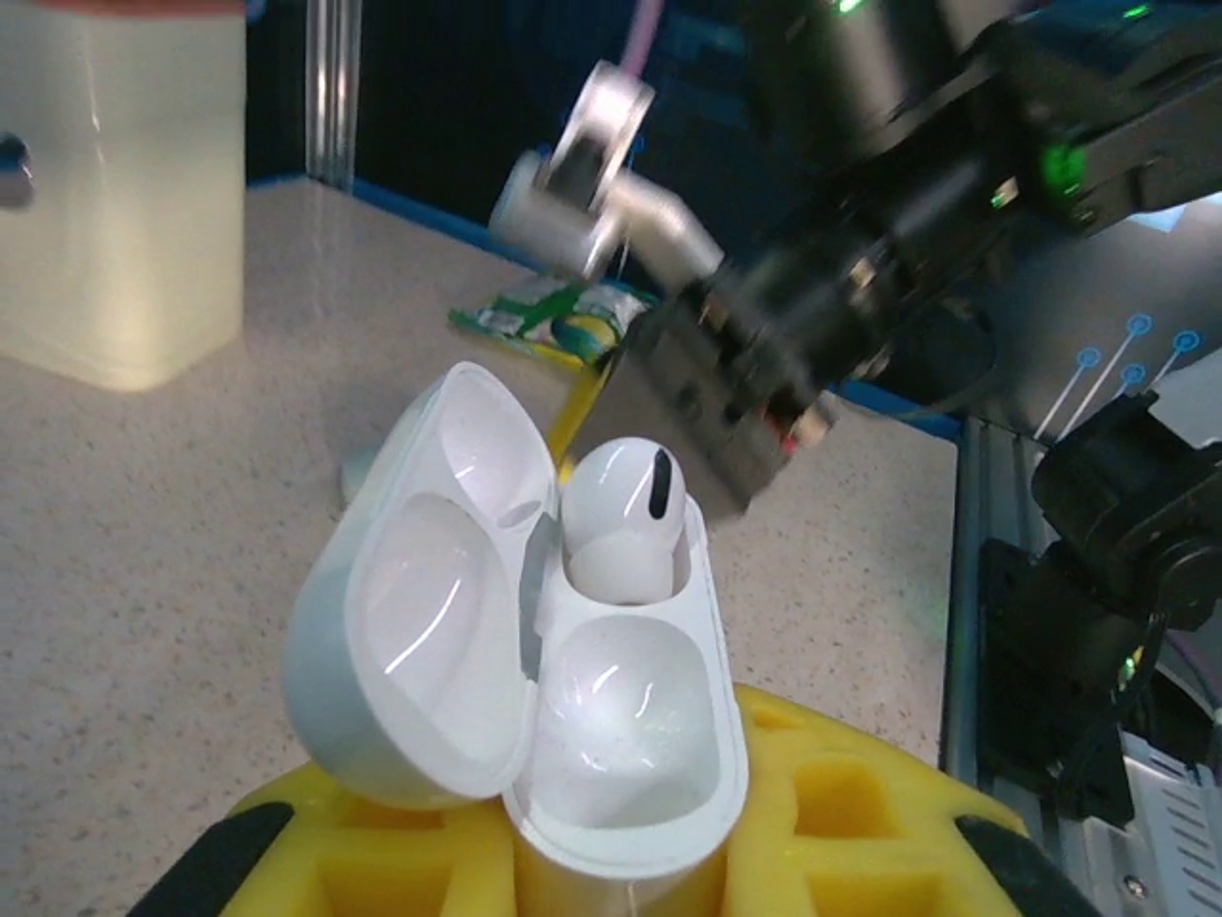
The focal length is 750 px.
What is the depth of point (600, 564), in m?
0.082
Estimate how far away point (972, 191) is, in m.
0.240
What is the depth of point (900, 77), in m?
0.214
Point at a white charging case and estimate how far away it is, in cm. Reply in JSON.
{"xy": [455, 677], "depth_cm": 5.8}
